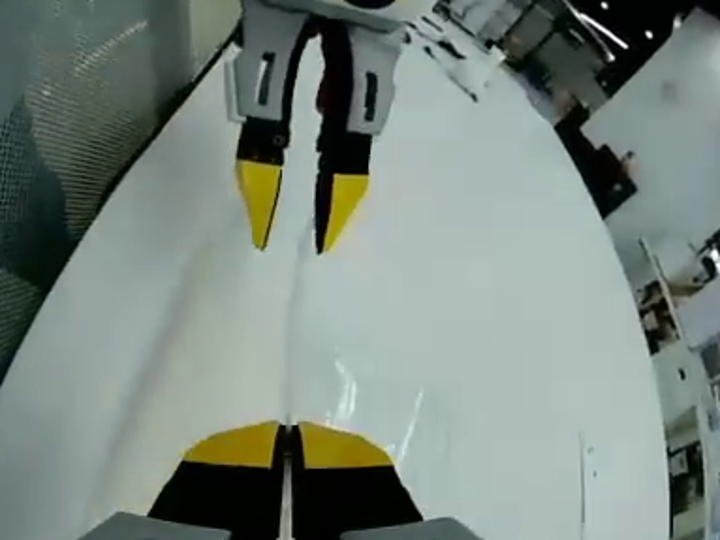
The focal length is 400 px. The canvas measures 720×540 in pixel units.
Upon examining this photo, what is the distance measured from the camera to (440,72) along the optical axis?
0.84 metres

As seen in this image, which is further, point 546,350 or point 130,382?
point 546,350

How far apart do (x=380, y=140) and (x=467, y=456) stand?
0.36m

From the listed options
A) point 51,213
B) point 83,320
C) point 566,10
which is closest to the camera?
point 83,320

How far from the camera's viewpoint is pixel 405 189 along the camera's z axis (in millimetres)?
443

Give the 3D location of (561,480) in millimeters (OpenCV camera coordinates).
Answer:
(248, 249, 378)

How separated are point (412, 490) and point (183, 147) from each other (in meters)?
0.31

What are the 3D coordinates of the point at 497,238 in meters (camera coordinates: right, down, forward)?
(0.194, -0.041, 0.533)

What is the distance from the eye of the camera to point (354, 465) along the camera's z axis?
9.2cm

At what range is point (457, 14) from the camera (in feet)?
16.32

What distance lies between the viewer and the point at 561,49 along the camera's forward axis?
4592mm

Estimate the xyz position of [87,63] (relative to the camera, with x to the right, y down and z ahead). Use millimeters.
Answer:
(-187, -145, 202)

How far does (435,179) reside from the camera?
1.643 ft

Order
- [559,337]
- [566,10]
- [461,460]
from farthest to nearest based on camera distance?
[566,10], [559,337], [461,460]

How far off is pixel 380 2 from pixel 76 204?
235mm

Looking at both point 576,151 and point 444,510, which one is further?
point 576,151

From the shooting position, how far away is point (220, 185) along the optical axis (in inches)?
11.11

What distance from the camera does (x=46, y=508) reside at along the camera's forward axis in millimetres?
119

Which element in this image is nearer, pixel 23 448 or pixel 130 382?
pixel 23 448

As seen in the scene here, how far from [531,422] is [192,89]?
49.0cm

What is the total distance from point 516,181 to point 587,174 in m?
2.13

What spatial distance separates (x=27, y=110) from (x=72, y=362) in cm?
15.7

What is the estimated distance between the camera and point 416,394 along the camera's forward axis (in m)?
0.30
